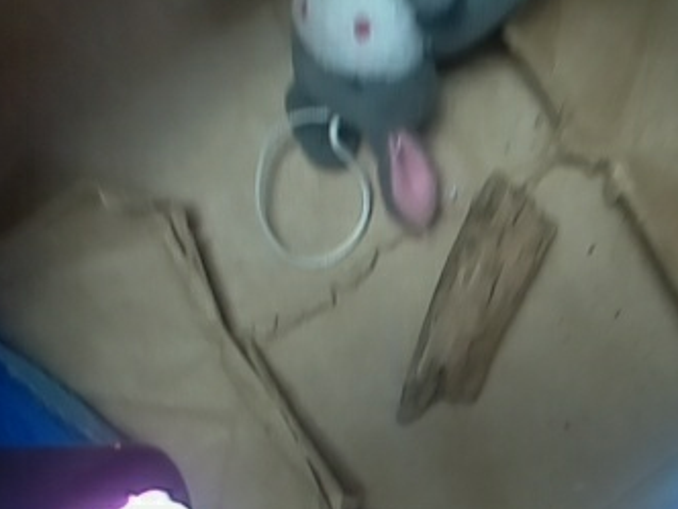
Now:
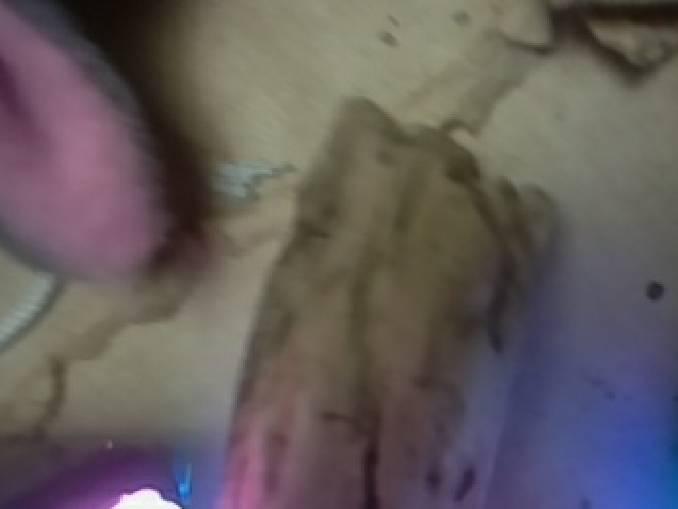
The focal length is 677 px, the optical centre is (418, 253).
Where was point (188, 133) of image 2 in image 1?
[432, 174]
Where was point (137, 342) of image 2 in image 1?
[407, 246]
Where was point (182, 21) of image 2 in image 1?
[434, 134]
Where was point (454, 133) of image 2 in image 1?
[526, 189]
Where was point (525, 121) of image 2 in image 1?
[550, 185]
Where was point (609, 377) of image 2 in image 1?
[568, 277]
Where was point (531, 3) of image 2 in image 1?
[558, 144]
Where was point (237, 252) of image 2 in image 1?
[447, 218]
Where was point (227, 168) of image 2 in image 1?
[445, 189]
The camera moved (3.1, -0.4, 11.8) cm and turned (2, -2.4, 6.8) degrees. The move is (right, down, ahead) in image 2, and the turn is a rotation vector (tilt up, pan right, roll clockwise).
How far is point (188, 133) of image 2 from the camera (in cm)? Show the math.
In image 1: (432, 174)
Lens distortion: small
Corrected for the turn = (432, 174) rotated by (-2, 2.4, -6.8) degrees = (452, 195)
Disparity in x = 452 - 188 = 264 px
Pixels from centre = 452 - 418 = 34 px
Depth = (focal length * move right - pixels from centre * move ahead) / disparity = (677 * 3.1 - 34 * 11.8) / 264 = (2098.7 - 401.2) / 264 = 1697.5 / 264 = 6.4 cm
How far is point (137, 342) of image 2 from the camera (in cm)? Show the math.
In image 1: (407, 246)
Lens distortion: small
Corrected for the turn = (407, 246) rotated by (-2, 2.4, -6.8) degrees = (436, 269)
Disparity in x = 436 - 137 = 299 px
Pixels from centre = 436 - 418 = 18 px
Depth = (focal length * move right - pixels from centre * move ahead) / disparity = (677 * 3.1 - 18 * 11.8) / 299 = (2098.7 - 212.4) / 299 = 1886.3 / 299 = 6.3 cm
